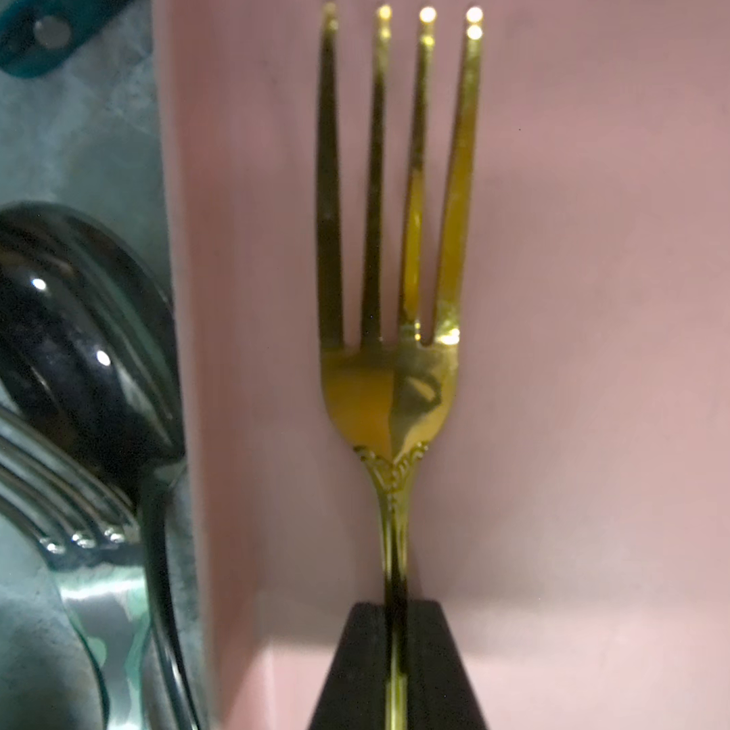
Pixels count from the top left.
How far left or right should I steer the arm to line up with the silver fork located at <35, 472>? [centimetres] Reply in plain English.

The side offset from the fingertips to the silver fork located at <35, 472> works out to 8.0 cm left.

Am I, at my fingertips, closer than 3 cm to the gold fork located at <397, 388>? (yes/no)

no

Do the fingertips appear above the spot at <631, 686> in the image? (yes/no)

Yes.

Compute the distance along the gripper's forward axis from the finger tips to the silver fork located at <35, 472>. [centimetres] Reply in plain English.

Measured along the approach axis, the fingertips are short of the silver fork located at <35, 472> by 1.7 cm.

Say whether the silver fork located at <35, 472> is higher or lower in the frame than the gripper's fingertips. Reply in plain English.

The silver fork located at <35, 472> is higher in the frame.

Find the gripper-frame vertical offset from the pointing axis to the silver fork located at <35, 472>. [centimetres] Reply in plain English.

The up/down move of the end effector in its own frame that lines it up with the silver fork located at <35, 472> is 2.2 cm up.

